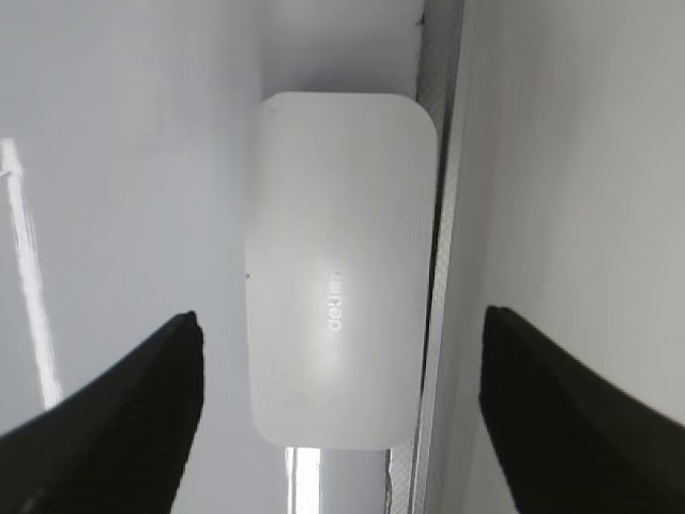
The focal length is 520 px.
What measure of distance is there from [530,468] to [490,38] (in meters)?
0.16

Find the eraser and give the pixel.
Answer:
(339, 269)

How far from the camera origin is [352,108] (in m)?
0.18

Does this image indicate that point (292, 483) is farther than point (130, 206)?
Yes

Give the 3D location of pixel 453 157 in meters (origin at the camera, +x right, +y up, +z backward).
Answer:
(0.043, 0.031, -0.208)

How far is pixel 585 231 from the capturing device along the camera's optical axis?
218mm

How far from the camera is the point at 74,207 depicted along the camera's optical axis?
213 millimetres

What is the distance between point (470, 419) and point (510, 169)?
0.12 m

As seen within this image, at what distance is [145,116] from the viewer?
20.3 centimetres

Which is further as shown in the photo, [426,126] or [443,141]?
[443,141]

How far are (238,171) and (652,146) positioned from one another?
0.16 meters

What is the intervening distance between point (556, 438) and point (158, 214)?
175 mm

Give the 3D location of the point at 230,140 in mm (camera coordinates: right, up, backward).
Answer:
(-45, 38, -206)

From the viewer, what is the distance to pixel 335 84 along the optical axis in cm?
19.9

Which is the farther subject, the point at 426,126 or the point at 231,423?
the point at 231,423

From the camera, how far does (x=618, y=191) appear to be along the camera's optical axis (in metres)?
0.21

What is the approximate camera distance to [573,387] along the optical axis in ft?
0.28

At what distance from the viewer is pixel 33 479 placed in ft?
0.20
